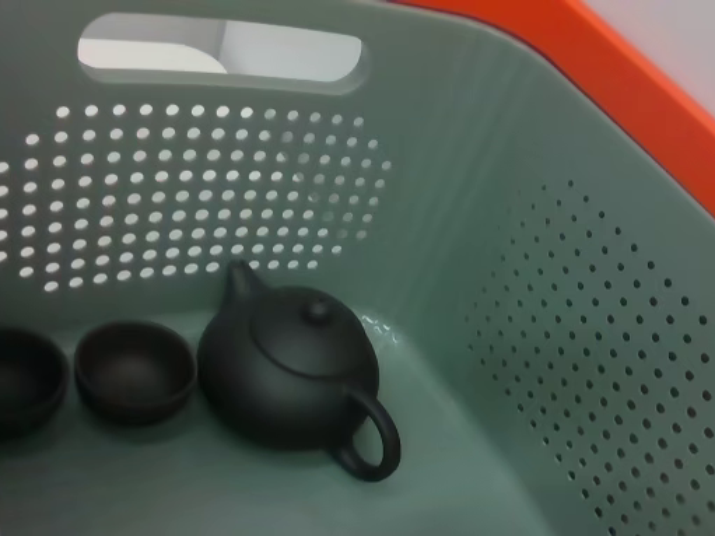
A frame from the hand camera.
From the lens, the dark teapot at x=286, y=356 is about 35.1 centimetres away.
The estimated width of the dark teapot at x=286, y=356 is 8.2 centimetres.
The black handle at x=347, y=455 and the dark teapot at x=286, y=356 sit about 5.6 centimetres from each other.
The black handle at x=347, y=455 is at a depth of 37.5 centimetres.
